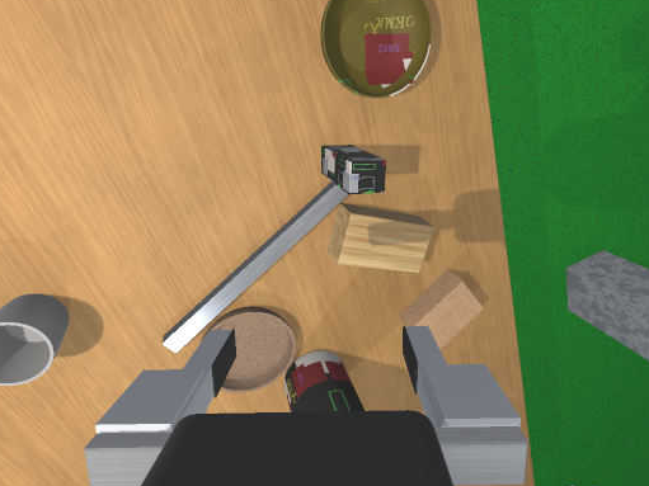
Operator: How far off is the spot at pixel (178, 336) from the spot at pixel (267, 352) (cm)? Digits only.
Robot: 8.8
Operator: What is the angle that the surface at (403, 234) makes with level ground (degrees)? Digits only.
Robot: 0
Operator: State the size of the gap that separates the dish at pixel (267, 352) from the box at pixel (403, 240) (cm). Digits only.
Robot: 7.7
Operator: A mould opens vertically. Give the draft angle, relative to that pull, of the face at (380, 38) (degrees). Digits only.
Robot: 90
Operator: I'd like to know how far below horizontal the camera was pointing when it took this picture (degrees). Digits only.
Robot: 62
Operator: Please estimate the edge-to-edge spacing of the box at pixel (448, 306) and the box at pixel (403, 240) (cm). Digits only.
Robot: 5.1
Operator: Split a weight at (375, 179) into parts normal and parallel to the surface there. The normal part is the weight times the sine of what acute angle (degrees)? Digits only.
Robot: 90
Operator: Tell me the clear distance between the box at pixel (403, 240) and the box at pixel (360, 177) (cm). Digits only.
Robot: 3.0
